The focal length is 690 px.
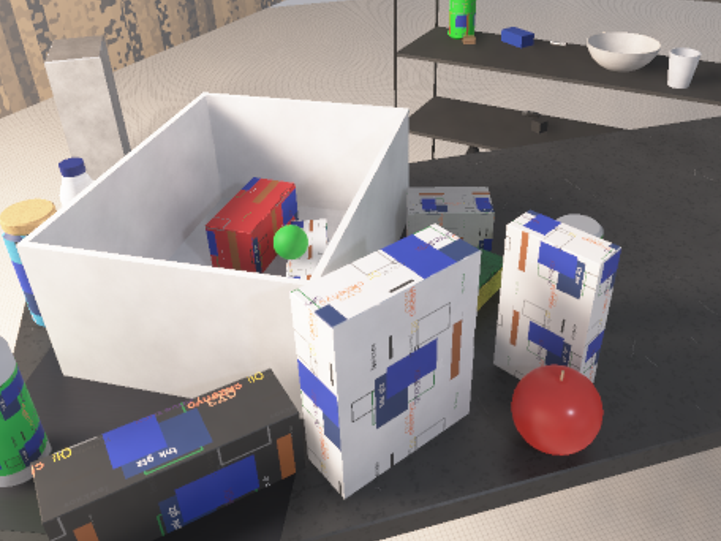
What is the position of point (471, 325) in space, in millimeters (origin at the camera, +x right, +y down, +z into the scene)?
(101, 49, 624)

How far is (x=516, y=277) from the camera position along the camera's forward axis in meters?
0.668

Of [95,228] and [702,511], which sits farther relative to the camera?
[702,511]

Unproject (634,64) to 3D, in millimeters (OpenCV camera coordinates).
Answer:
(676, -507, 1648)

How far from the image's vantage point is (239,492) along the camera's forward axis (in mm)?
620

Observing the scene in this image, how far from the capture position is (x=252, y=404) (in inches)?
24.22

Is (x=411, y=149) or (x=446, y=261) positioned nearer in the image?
(x=446, y=261)

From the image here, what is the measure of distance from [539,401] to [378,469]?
0.158 m

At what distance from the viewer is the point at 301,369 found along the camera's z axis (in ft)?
1.922

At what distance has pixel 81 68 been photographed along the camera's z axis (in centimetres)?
231.2

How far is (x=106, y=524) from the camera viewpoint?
0.560m

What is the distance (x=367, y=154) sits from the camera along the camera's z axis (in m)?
0.951

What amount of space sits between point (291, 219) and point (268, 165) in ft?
0.351

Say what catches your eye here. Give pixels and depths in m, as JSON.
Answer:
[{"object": "box", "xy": [452, 212], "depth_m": 0.865}]

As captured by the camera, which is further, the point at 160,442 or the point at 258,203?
the point at 258,203

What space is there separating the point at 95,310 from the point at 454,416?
36.8 cm

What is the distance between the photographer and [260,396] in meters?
0.622

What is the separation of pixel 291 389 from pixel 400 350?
15.4cm
